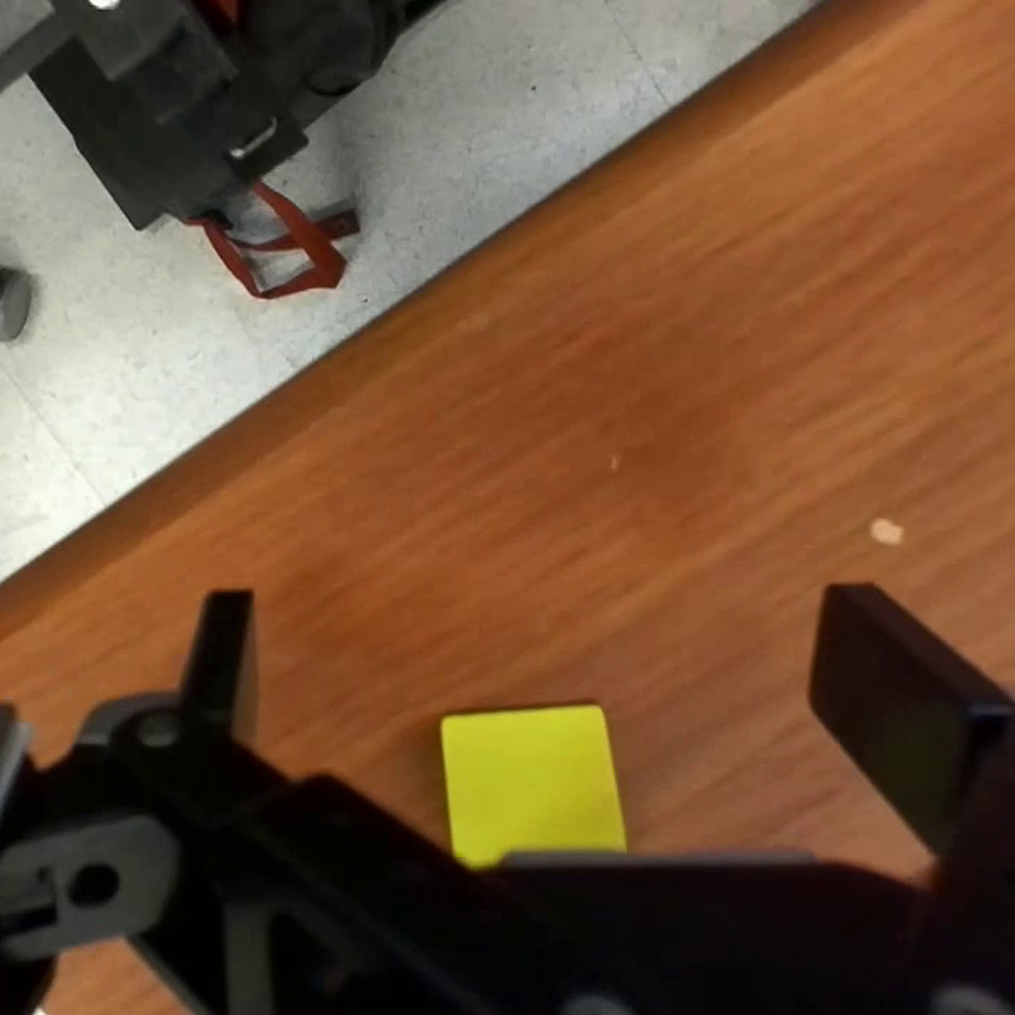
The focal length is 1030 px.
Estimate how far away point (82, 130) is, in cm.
80.0
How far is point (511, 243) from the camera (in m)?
0.174
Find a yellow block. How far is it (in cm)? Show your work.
Pixel: (532, 783)
Edges: (446, 792), (615, 774)
Size in pixels = √((615 − 446)² + (792 − 774)²) = 170 px
Physical size ≈ 3.0 cm
Distance from the camera = focal length × physical size ÷ size in pixels = 1030 × 3.0 ÷ 170 = 18.2 cm
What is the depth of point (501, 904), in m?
0.079
